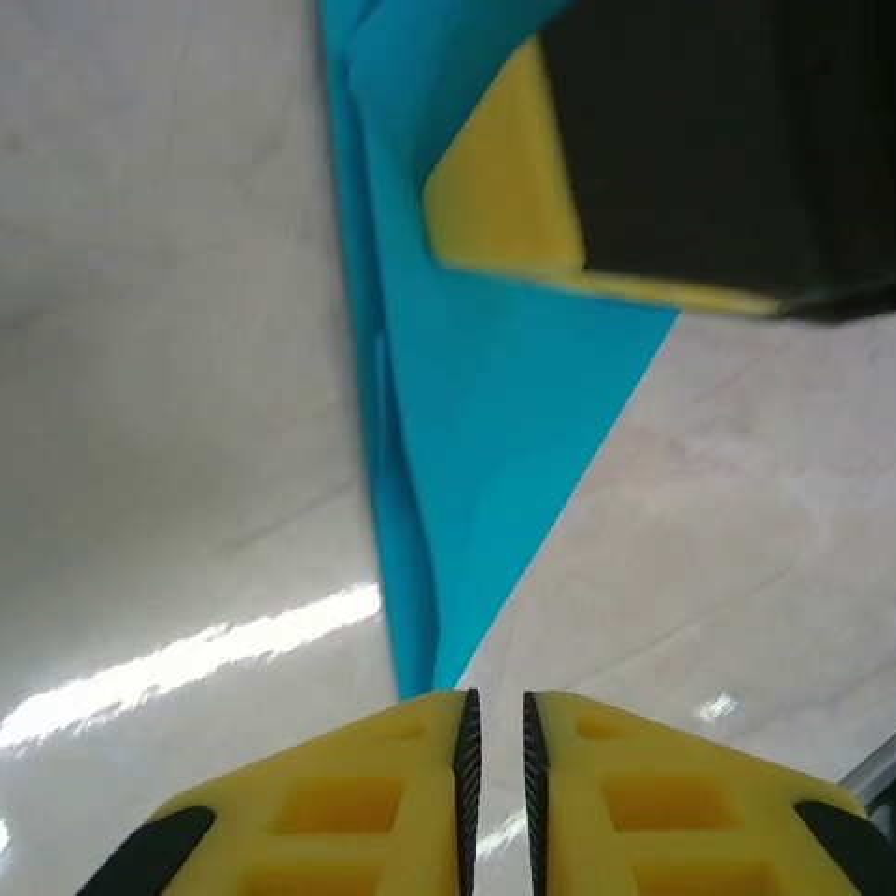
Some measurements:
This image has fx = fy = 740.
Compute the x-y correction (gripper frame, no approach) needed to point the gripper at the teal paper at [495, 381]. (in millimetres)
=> left by 1 mm, up by 17 mm
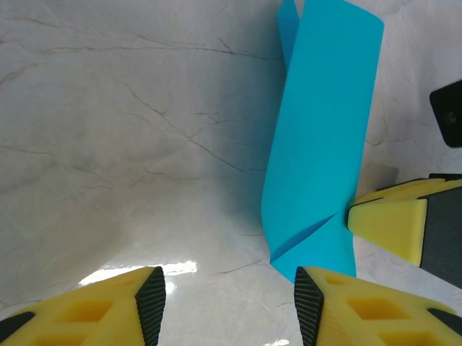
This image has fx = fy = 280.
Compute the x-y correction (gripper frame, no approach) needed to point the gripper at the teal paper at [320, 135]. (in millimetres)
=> right by 44 mm, up by 30 mm
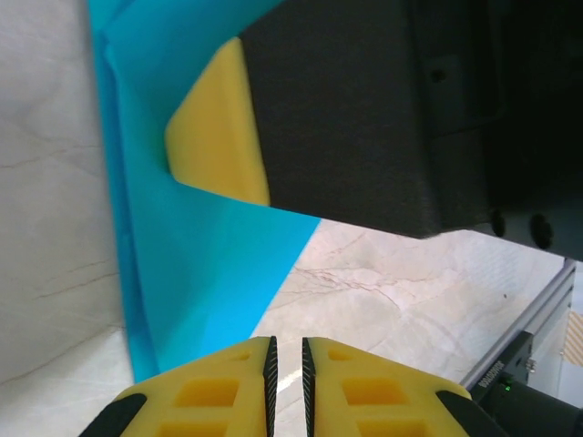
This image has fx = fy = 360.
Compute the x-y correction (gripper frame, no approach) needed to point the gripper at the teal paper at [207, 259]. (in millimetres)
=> left by 27 mm, up by 9 mm
